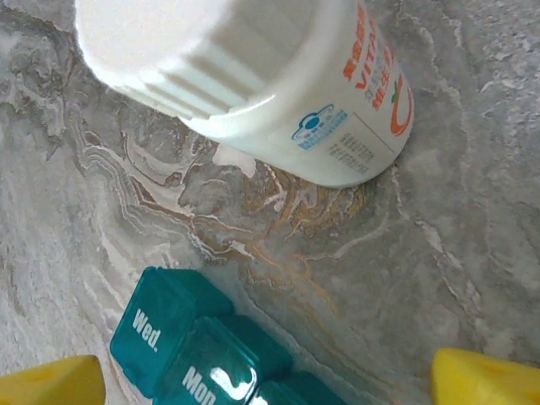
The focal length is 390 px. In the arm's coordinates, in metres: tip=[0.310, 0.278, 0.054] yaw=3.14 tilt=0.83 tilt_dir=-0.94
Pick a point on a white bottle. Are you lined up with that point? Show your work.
White bottle: pixel (271, 71)
Where the gripper would land if it went straight down: (328, 352)
Offset right in the image: about 0.025 m (as if seen from straight overhead; perspective puts the point's pixel left of the landing spot)
Offset up in the image: about 0.052 m
Image right, in the arm's axes = (cos(yaw), sin(yaw)) = (cos(3.14), sin(3.14)) = (-1.000, 0.002)
Image up, in the arm's axes = (-sin(yaw), cos(yaw)) = (-0.002, -1.000)
Move = offset right * image right + offset up * image up = 0.025 * (-1.000, 0.002) + 0.052 * (-0.002, -1.000) = (-0.025, -0.052) m
Target = tip + move = (0.310, 0.278) + (-0.025, -0.052) = (0.285, 0.226) m
Distance to move = sqrt((-0.025)^2 + (-0.052)^2) = 0.058 m
Lined up (within 0.02 m)? 0.058 >= 0.02, so no
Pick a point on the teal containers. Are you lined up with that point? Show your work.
Teal containers: pixel (231, 383)
Where the gripper would land if it went straight down: (328, 352)
Offset right in the image: about -0.021 m
Offset up in the image: about -0.007 m
Image right, in the arm's axes = (cos(yaw), sin(yaw)) = (cos(3.14), sin(3.14)) = (-1.000, 0.002)
Image up, in the arm's axes = (-sin(yaw), cos(yaw)) = (-0.002, -1.000)
Move = offset right * image right + offset up * image up = -0.021 * (-1.000, 0.002) + (-0.007) * (-0.002, -1.000) = (0.021, 0.007) m
Target = tip + move = (0.310, 0.278) + (0.021, 0.007) = (0.331, 0.285) m
Distance to move = sqrt(0.021^2 + 0.007^2) = 0.022 m
Lined up (within 0.02 m)? 0.022 >= 0.02, so no
